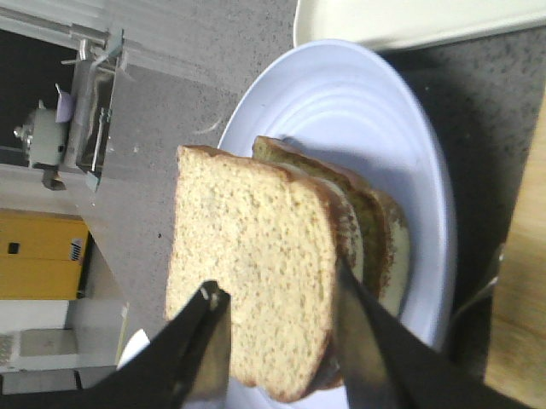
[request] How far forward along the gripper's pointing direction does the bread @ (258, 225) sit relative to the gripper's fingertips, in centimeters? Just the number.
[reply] 7.6
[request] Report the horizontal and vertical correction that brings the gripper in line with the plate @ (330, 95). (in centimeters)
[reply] right 2.9 / up 4.0
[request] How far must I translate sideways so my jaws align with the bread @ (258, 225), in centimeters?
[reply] left 0.9
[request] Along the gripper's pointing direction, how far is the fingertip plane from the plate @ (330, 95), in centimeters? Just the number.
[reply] 14.0
